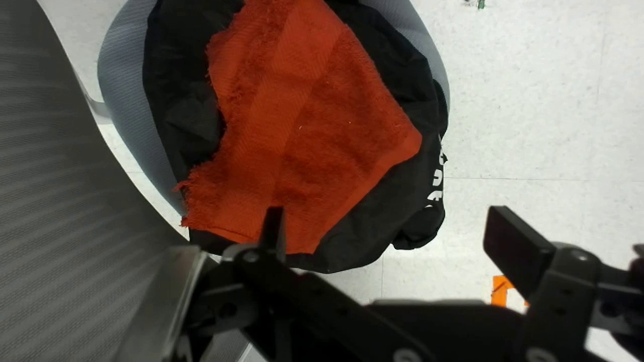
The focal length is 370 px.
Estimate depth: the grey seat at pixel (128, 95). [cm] 56.5cm
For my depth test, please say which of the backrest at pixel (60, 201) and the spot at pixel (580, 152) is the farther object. The spot at pixel (580, 152)
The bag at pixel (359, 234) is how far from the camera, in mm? 488mm
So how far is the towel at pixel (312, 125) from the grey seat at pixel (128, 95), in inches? 13.2in
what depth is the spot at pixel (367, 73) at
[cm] 35.1cm
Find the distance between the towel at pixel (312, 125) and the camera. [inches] 15.9in
